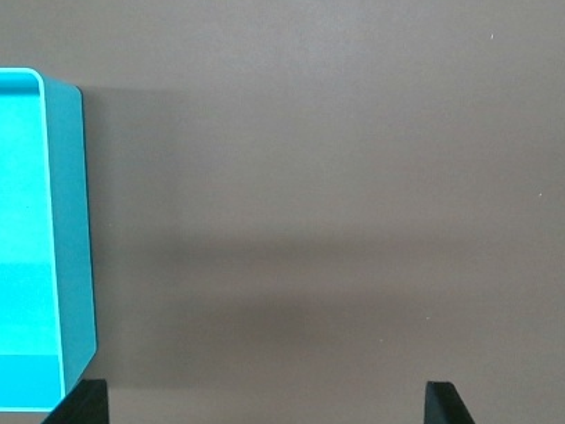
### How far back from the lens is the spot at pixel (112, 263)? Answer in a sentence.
The spot at pixel (112, 263) appears at a camera distance of 59.8 cm.

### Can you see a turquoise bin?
Yep.

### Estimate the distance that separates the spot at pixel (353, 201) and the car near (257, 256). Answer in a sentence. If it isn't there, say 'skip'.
skip

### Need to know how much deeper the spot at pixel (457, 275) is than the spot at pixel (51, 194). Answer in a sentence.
With the spot at pixel (51, 194) set to zero depth, the spot at pixel (457, 275) sits at 9.9 cm.

